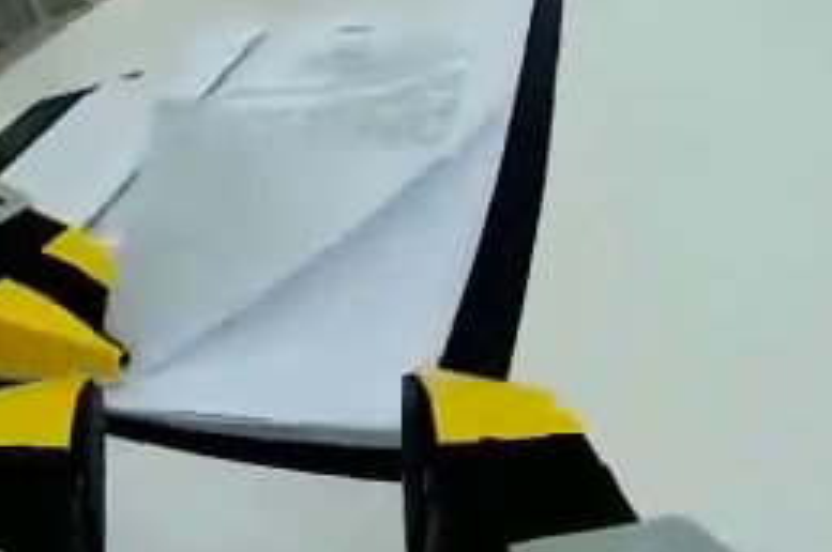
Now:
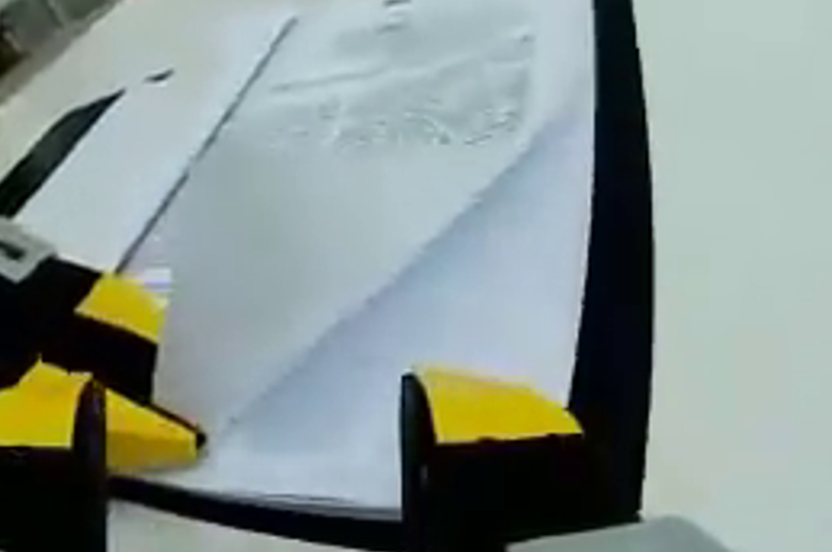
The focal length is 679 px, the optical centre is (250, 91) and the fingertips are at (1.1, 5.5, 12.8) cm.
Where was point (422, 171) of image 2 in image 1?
[356, 170]
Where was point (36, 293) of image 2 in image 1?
[12, 234]
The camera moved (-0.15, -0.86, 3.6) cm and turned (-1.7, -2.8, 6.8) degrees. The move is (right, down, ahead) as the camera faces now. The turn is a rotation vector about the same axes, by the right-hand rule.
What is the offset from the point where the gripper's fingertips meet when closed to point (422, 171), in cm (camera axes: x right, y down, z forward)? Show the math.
In image 1: (356, 170)
Lens distortion: small
Corrected for the turn = (356, 170) rotated by (1.7, 2.8, -6.8) degrees = (397, 135)
Parallax in y = 135 − 171 = -36 px
Pixels from centre = 135 − 91 = 44 px
Depth = (focal length × move down − pixels from centre × move ahead) / parallax = (679 × (-0.86) − 44 × 3.6) / (-36) = (-583.94 − 158.4) / (-36) = -742.34 / (-36) = 20.6 cm
Right of the camera ≈ 5.4 cm
Down from the camera ≈ 2.5 cm
Offset = (right, down, depth) − fingertips = (5.4, 2.5, 20.6) − (1.1, 5.5, 12.8) = (4.3, -3.0, 7.8) cm
If I closed now, would that point be between the fingertips? no
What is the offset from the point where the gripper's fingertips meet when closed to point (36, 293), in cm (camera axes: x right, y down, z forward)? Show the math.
In image 1: (12, 234)
Lens distortion: large, but it has little effect on this depth
Corrected for the turn = (12, 234) rotated by (1.7, 2.8, -6.8) degrees = (67, 236)
Parallax in y = 236 − 293 = -57 px
Pixels from centre = 236 − 91 = 145 px
Depth = (focal length × move down − pixels from centre × move ahead) / parallax = (679 × (-0.86) − 145 × 3.6) / (-57) = (-583.94 − 522) / (-57) = -1105.94 / (-57) = 19.4 cm
Right of the camera ≈ -6.6 cm
Down from the camera ≈ 6.2 cm
Offset = (right, down, depth) − fingertips = (-6.6, 6.2, 19.4) − (1.1, 5.5, 12.8) = (-7.7, 0.7, 6.6) cm
If I closed now, would that point be between the fingertips? no
